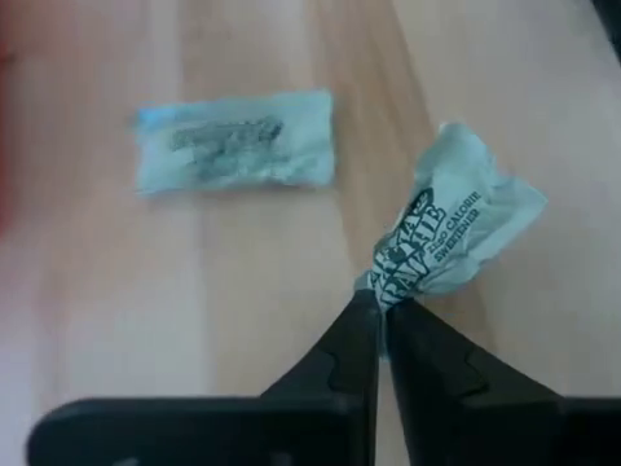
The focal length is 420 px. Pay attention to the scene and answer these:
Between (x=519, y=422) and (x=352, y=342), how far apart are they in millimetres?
38

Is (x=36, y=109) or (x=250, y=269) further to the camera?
(x=36, y=109)

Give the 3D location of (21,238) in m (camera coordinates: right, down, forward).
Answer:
(-0.087, 0.002, 0.133)

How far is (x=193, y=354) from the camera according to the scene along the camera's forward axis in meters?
0.119

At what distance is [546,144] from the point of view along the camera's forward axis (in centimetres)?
12.9

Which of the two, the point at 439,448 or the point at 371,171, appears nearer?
the point at 439,448

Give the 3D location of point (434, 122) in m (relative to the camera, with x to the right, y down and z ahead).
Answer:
(0.040, -0.036, 0.134)

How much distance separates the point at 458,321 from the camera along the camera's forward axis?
4.54 inches

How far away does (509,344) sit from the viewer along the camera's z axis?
4.42 inches

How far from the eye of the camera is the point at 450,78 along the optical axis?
0.139m

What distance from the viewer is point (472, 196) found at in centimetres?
9.5

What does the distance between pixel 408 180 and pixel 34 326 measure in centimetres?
11.7

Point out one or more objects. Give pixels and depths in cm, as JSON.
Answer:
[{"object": "crumpled sachet", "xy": [452, 221], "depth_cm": 9.5}]

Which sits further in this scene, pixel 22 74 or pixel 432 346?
pixel 22 74

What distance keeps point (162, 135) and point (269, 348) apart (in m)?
0.076

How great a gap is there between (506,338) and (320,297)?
54 mm

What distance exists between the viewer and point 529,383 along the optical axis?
59 millimetres

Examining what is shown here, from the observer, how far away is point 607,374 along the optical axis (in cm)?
10.8
